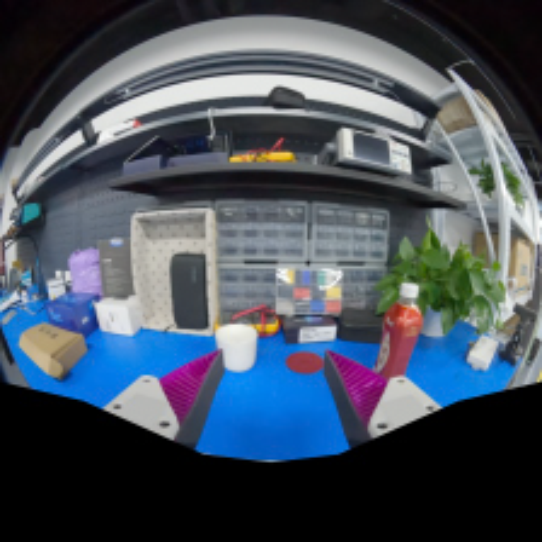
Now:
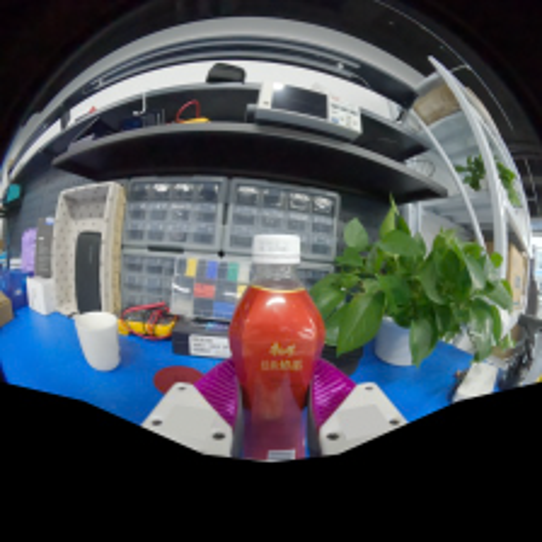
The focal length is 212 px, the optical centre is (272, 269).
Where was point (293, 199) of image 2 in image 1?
[358, 217]
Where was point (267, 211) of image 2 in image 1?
[340, 228]
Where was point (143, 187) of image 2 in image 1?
[232, 209]
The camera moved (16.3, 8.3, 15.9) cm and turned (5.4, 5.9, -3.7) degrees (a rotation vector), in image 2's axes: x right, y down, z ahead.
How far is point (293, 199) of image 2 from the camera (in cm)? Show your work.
Match in image 1: (358, 217)
Lens distortion: too large to triangulate
Depth: about 50.0 cm
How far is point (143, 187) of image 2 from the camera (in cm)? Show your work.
Match in image 1: (232, 209)
Lens distortion: too large to triangulate
Depth: about 44.1 cm
